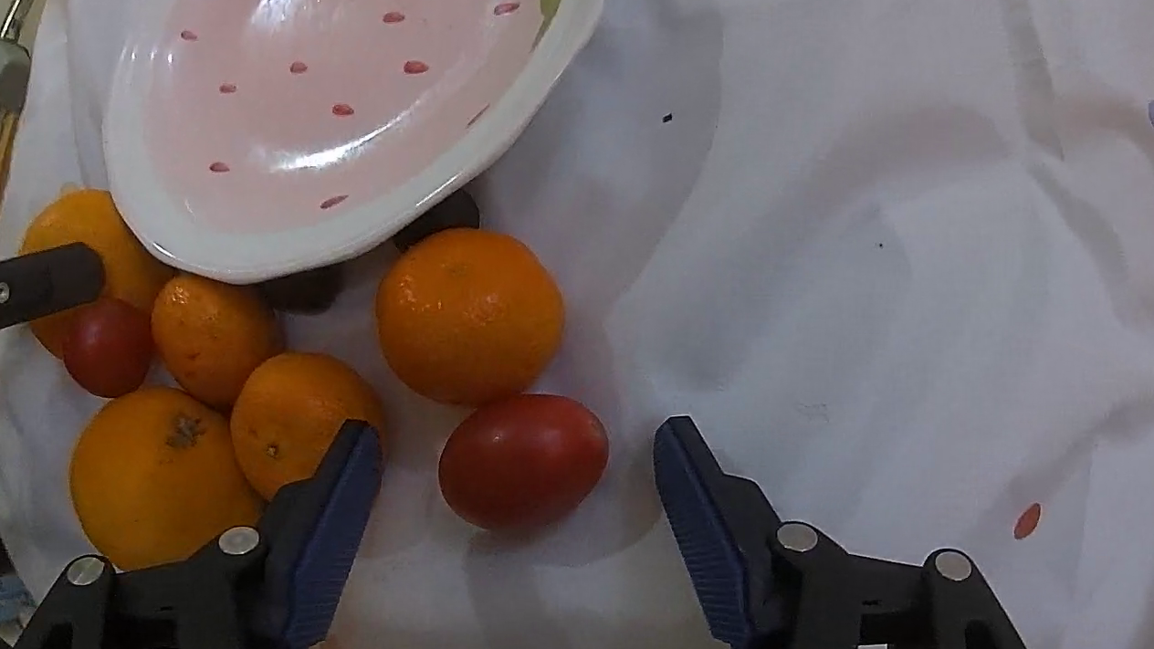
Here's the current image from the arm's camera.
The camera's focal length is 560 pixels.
A gripper closing on the red tomato @ (522, 460) needs an opening of about 36 mm.
The camera is separated from the white printed cloth by 114 mm.
The camera sees the red tomato @ (522, 460) at a depth of 111 mm.
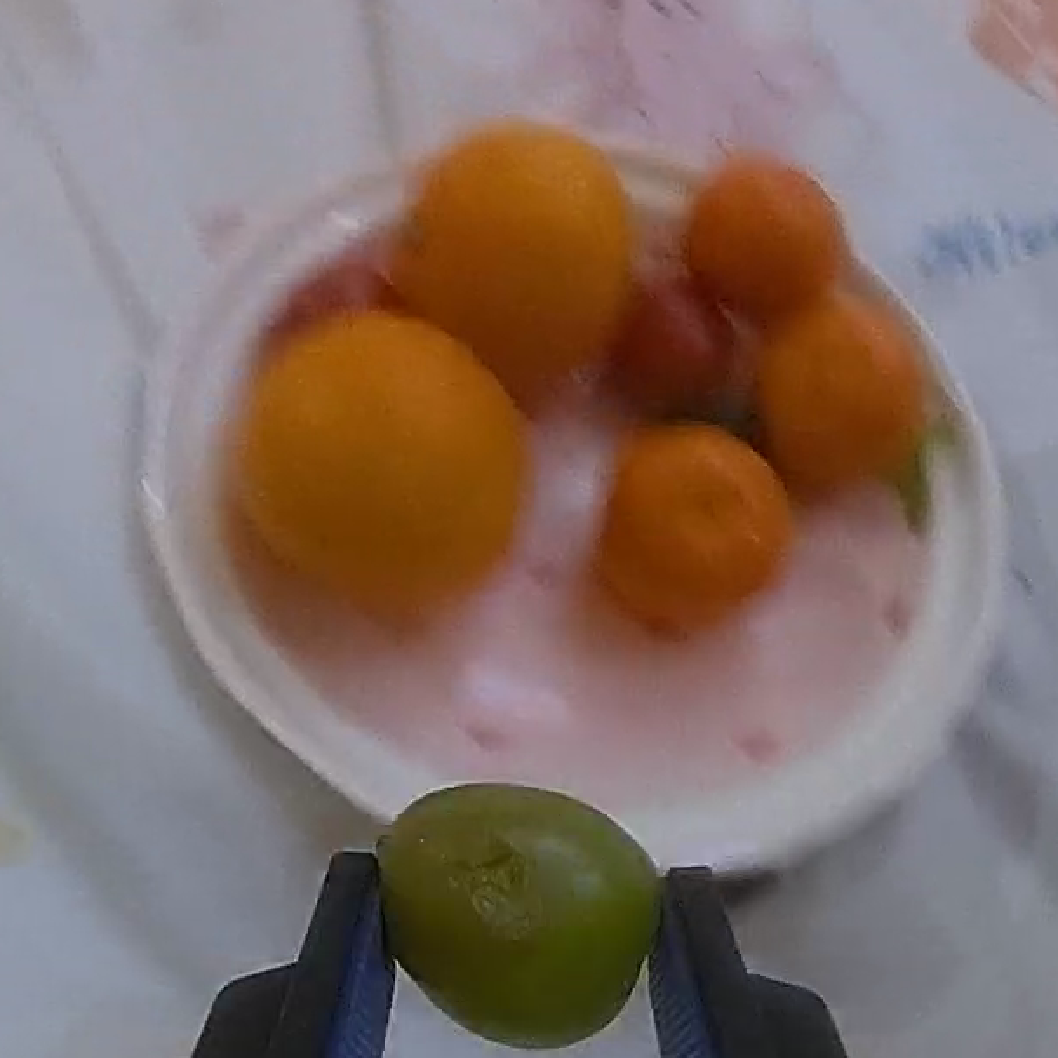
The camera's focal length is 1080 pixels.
A gripper closing on the small green fruit needs an opening of about 28 mm.
The camera is separated from the small green fruit by 107 mm.
The camera sees the white plate at a depth of 208 mm.
